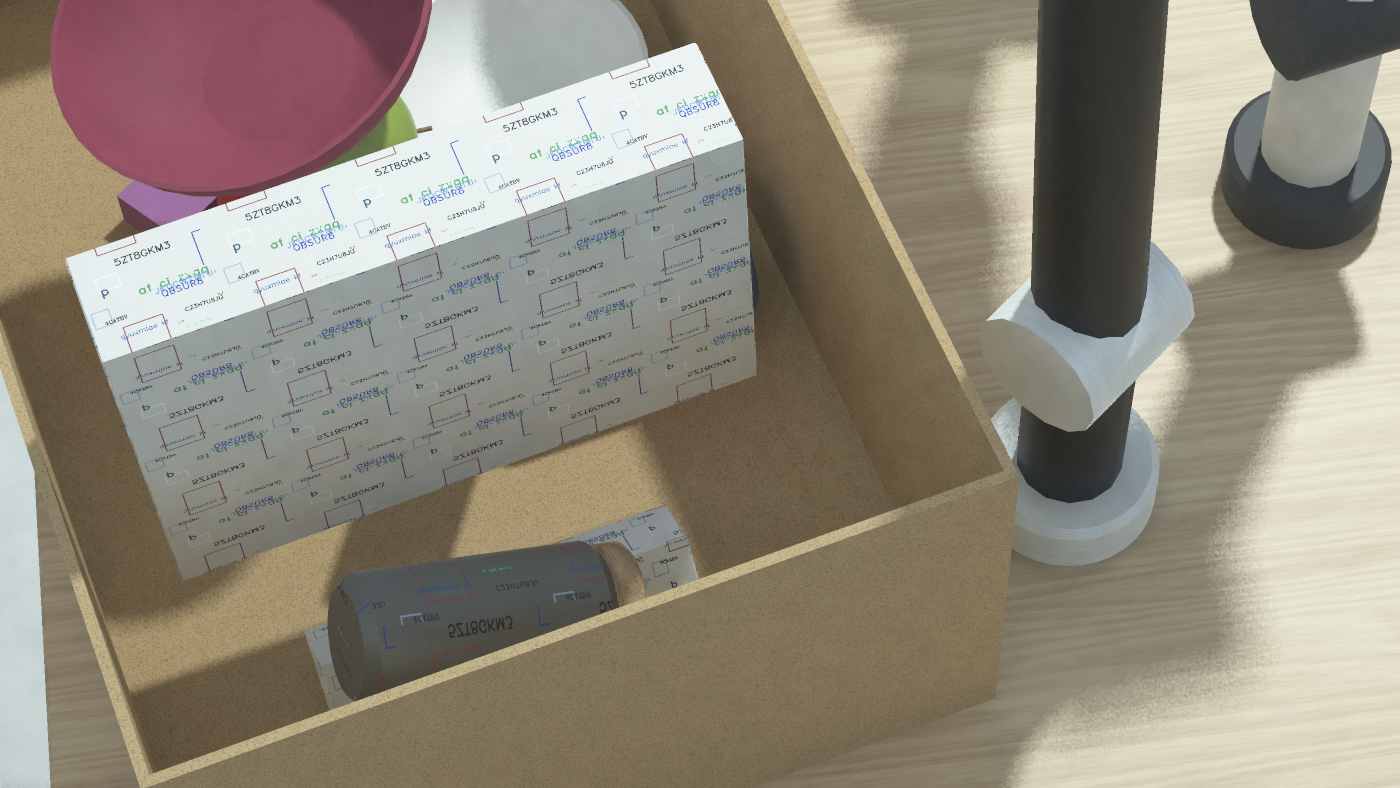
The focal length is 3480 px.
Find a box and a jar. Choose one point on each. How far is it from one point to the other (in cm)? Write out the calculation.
Box: pixel (429, 309), depth ~ 151.9 cm
Jar: pixel (468, 608), depth ~ 159.4 cm
Gap in the image plane ~ 13.6 cm
Depth gap = 159.4 - 151.9 = 7.5 cm
Total distance = sqrt(gap in the image plane**2 + depth gap**2) = sqrt(13.6**2 + 7.5**2) = 15.5 cm
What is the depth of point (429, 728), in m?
1.507
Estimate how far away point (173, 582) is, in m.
1.750
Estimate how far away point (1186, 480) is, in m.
1.770
